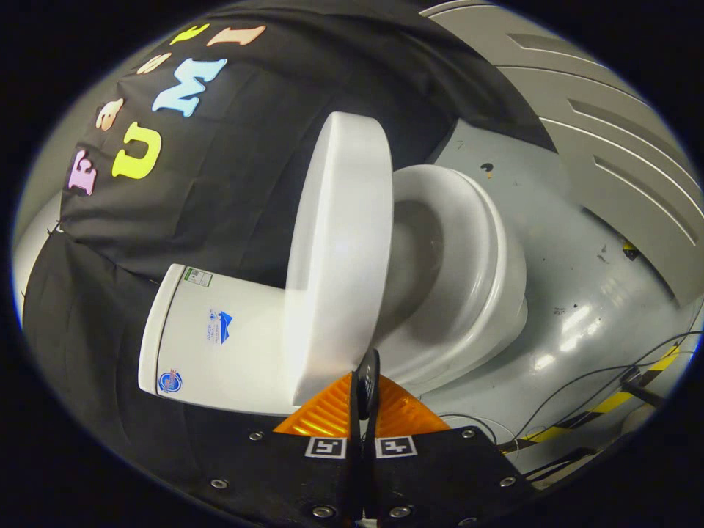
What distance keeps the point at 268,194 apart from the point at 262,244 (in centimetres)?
26.5

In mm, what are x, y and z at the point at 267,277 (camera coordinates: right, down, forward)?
(-423, 74, 1146)

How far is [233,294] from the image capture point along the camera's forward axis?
19.74 inches

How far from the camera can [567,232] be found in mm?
390

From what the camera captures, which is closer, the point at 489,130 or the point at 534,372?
the point at 534,372

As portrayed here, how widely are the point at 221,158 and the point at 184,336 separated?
2.647 feet

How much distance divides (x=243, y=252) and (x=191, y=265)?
28.8cm

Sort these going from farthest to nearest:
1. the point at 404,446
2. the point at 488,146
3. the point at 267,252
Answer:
the point at 267,252, the point at 488,146, the point at 404,446

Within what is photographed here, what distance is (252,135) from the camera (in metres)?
0.76

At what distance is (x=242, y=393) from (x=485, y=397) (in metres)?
0.51

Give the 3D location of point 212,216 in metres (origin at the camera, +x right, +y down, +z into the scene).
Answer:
(-0.613, -0.242, 0.909)

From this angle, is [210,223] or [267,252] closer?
[210,223]

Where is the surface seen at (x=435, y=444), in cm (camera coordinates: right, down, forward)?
(2.9, 7.3, 5.8)

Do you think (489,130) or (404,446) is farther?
(489,130)

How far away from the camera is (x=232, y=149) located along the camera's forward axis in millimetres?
777

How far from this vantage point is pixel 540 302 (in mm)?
404

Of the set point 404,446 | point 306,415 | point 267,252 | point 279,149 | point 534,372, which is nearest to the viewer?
point 404,446

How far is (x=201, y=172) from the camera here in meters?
0.80

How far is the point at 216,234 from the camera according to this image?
0.95 metres

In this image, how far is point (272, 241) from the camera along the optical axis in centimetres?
105.0

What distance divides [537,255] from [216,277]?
0.76 metres

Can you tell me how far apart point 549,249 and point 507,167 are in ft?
1.15

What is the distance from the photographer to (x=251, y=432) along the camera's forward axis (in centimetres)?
6.4
